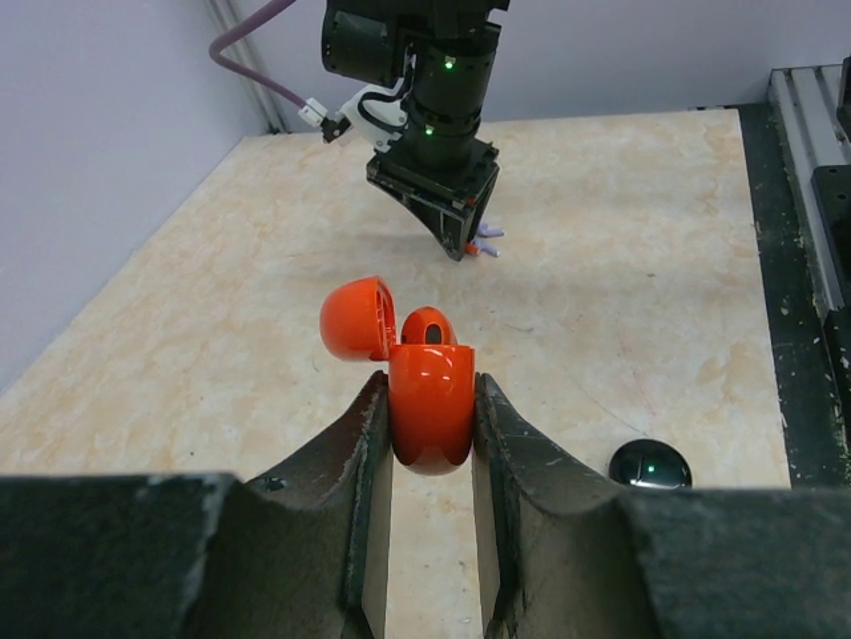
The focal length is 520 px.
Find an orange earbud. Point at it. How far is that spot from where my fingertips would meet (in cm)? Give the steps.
Where the fingertips would meet: pixel (435, 387), depth: about 14.9 cm
Orange earbud: pixel (432, 369), depth: about 11.2 cm
Ahead = object depth - fingertip depth = 11.2 - 14.9 = -3.7 cm
Right of the fingertips: about -0.1 cm
Down from the fingertips: about -0.9 cm
Distance = sqrt(ahead^2 + right^2 + down^2) = sqrt((-3.7)^2 + (-0.1)^2 + (-0.9)^2) = 3.8 cm
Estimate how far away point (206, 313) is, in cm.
55.1
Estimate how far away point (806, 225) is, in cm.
45.6
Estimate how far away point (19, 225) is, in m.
0.541
